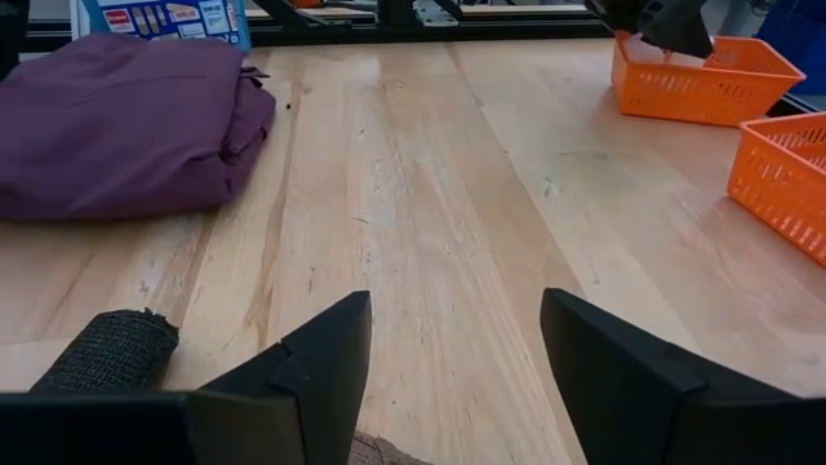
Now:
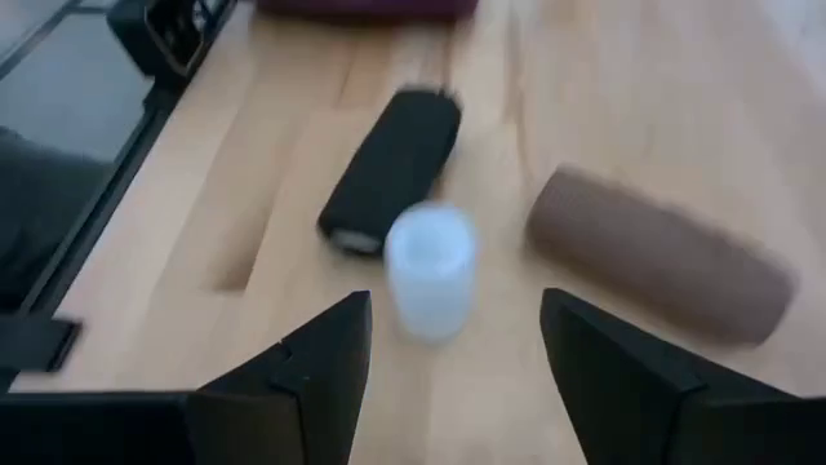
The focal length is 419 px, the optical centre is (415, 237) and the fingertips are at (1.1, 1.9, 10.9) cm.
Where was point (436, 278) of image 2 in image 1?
out of view
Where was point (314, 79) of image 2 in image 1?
[20, 302]
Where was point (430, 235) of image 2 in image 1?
out of view
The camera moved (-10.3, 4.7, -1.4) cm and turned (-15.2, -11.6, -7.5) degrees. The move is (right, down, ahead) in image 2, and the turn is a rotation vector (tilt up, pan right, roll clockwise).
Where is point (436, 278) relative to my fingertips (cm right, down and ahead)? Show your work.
In image 1: out of view, so can't triangulate
Estimated depth ~ 14.8 cm
Right of the camera = (x - centre x) * depth / focal length = (436 - 415) * 14.8 / 419 = 0.7 cm
Down from the camera = (y - centre y) * depth / focal length = (278 - 237) * 14.8 / 419 = 1.4 cm
Offset = (right, down, depth) - fingertips = (0.7, 1.4, 14.8) - (1.1, 1.9, 10.9) = (-0.4, -0.5, 3.9) cm
Between the fingers? no
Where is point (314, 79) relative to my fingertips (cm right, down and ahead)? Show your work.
In image 1: (20, 302)
Lens distortion: small
Corrected for the turn = (20, 302) rotated by (15.2, 11.6, 7.5) degrees = (156, 149)
Disparity in x = 156 - 314 = -158 px
Pixels from centre = 156 - 415 = -259 px
Depth = (focal length * move right - pixels from centre * move ahead) / disparity = (419 * (-10.3) - (-259) * (-1.4)) / (-158) = (-4315.7 - 362.6) / (-158) = -4678.3 / (-158) = 29.6 cm
Right of the camera = (x - centre x) * depth / focal length = (314 - 415) * 29.6 / 419 = -7.1 cm
Down from the camera = (y - centre y) * depth / focal length = (79 - 237) * 29.6 / 419 = -11.2 cm
Offset = (right, down, depth) - fingertips = (-7.1, -11.2, 29.6) - (1.1, 1.9, 10.9) = (-8.2, -13.1, 18.7) cm
Between the fingers? no
